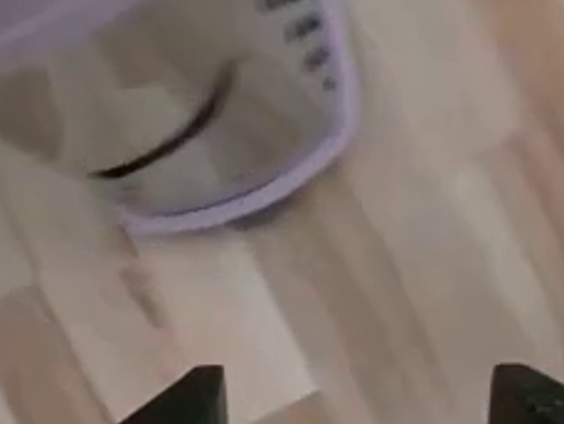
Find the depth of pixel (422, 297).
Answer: It's roughly 33.3cm from the lens.
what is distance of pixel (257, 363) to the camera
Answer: Close to 34.3cm.
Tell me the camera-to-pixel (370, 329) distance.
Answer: Looks like 33.6cm.
